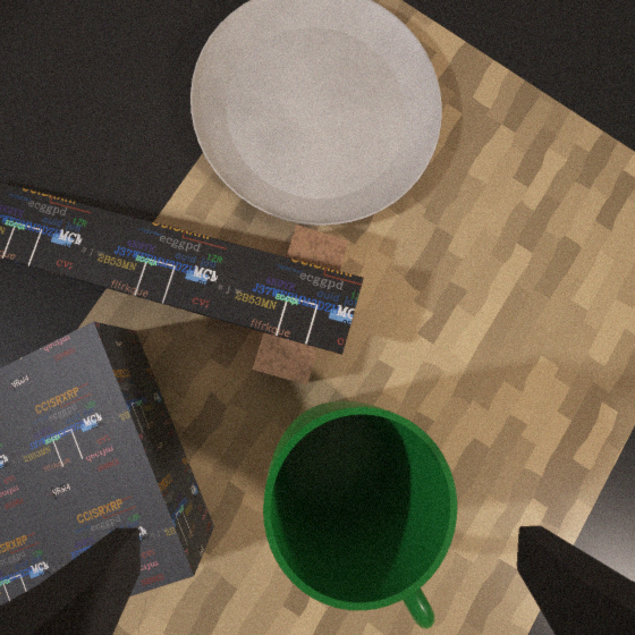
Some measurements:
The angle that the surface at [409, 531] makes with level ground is 88 deg.
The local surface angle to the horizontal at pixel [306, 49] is 0 deg.
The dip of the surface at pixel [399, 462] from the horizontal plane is 84 deg.
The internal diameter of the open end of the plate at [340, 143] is 16 cm.
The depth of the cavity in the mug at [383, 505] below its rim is 10 cm.
